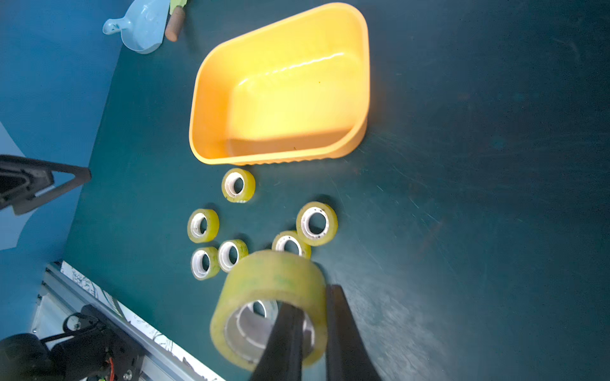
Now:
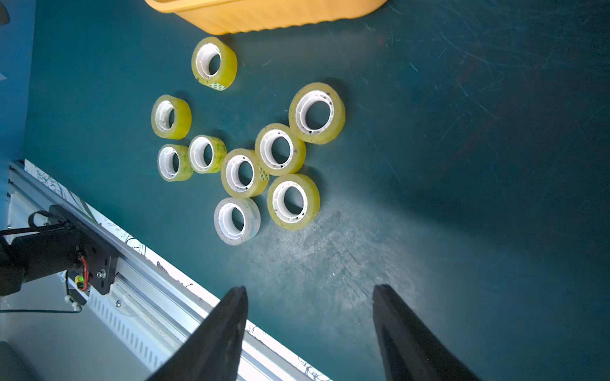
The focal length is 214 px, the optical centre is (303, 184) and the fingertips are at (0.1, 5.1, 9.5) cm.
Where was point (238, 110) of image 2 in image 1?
[256, 218]
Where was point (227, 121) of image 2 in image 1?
[248, 226]
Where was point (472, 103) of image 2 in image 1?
[422, 212]
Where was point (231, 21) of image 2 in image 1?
[252, 161]
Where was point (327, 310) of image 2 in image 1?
out of view
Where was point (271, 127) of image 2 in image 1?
[283, 233]
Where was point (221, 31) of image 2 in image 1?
[243, 164]
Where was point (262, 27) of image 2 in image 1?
[272, 162]
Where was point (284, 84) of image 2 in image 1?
[291, 198]
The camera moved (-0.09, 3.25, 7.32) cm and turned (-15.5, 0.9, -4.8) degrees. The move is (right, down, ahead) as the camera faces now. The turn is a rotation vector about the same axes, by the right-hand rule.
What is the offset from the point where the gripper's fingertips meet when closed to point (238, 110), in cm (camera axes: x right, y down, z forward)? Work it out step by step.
Same point in image 1: (256, 218)
Lens distortion: small, but non-square pixels can throw off triangulation
Depth ≈ 23.7 cm
Right of the camera ≈ -7.2 cm
Down from the camera ≈ -7.7 cm
From the fingertips = (right, down, depth) - fingertips = (-7.2, -7.7, 23.7) - (0.1, 5.1, 9.5) = (-7.3, -12.8, 14.2) cm
Between the fingers? no
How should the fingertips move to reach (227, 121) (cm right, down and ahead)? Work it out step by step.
Same point in image 1: (248, 226)
Lens distortion: small, but non-square pixels can throw off triangulation
Depth ≈ 24.3 cm
Right of the camera ≈ -8.6 cm
Down from the camera ≈ -6.7 cm
From the fingertips = (right, down, depth) - fingertips = (-8.6, -6.7, 24.3) - (0.1, 5.1, 9.5) = (-8.7, -11.8, 14.8) cm
Between the fingers? no
